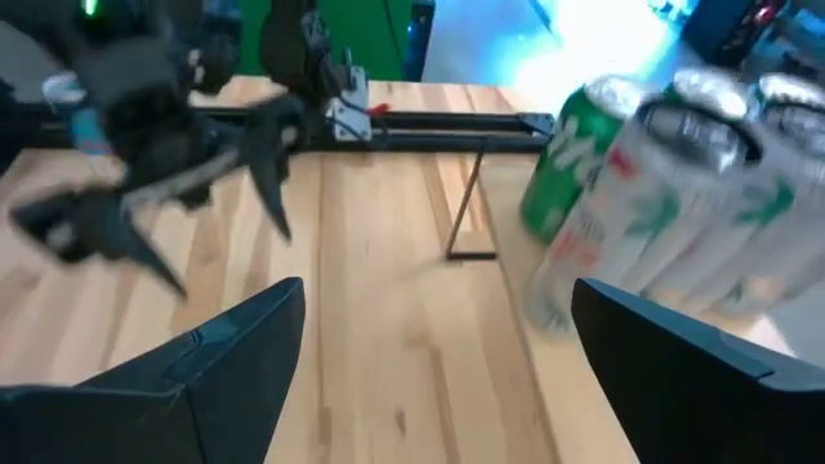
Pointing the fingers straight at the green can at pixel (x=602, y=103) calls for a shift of 102 mm right and 41 mm up.
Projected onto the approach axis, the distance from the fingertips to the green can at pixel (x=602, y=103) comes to 160 mm.
